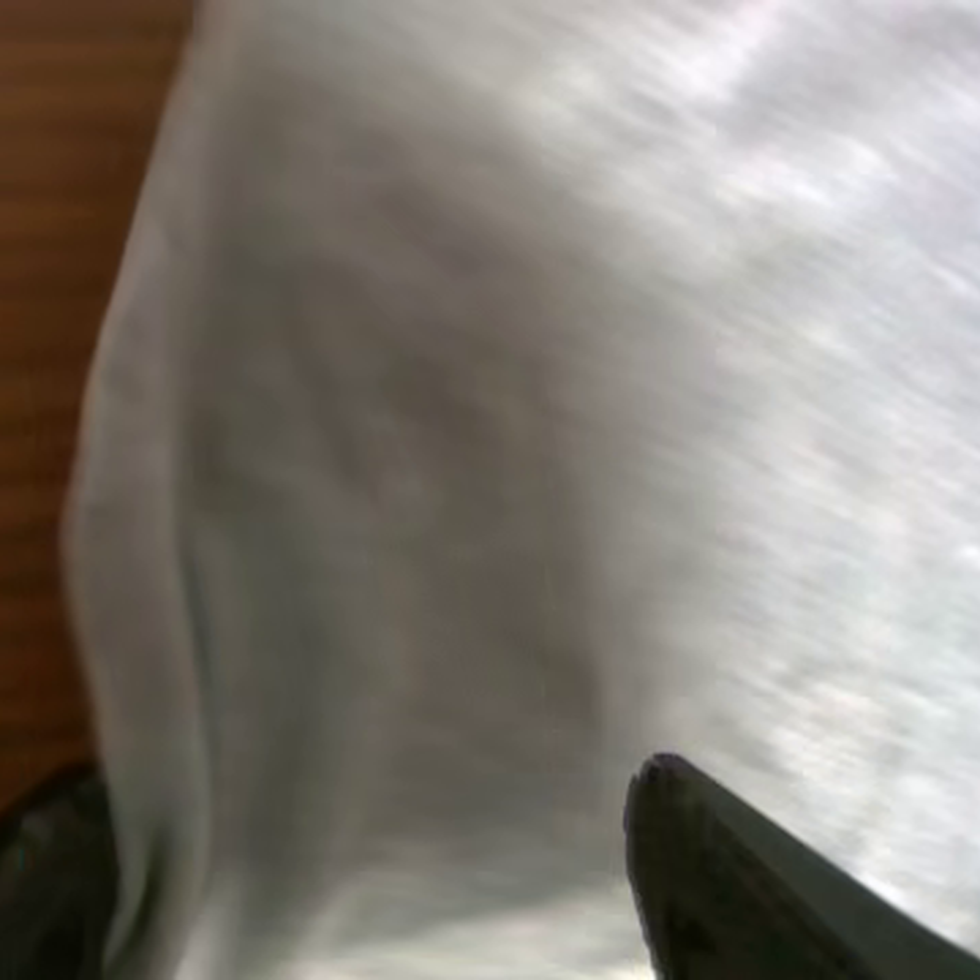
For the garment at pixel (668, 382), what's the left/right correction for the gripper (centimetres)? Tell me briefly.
From here, 3.7 cm to the right.
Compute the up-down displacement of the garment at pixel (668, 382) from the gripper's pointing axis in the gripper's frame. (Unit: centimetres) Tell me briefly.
Target offset 3.6 cm up.
